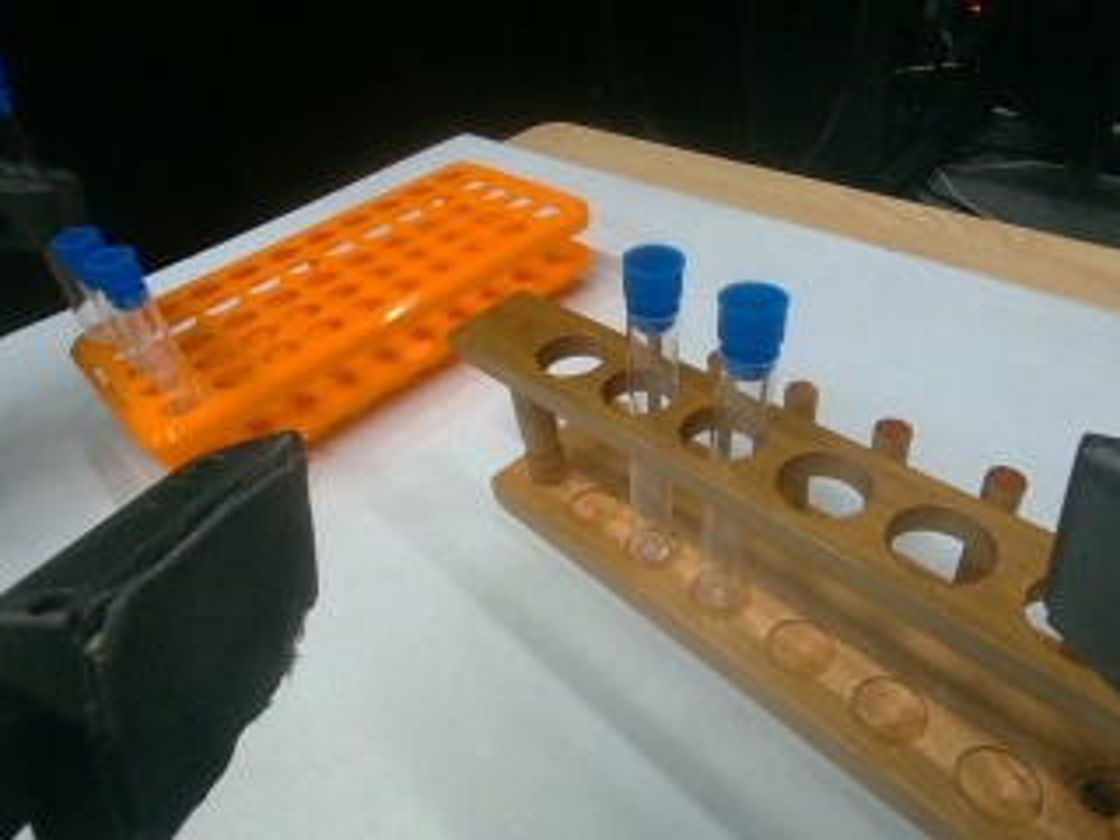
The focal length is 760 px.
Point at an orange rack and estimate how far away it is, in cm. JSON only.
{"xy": [309, 327], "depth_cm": 34.7}
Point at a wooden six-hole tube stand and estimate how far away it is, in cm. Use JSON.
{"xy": [894, 656], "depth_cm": 22.1}
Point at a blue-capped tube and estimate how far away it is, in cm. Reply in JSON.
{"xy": [754, 302], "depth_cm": 17.3}
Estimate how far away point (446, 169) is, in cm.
46.9
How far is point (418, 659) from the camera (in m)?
0.260
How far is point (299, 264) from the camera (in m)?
0.400
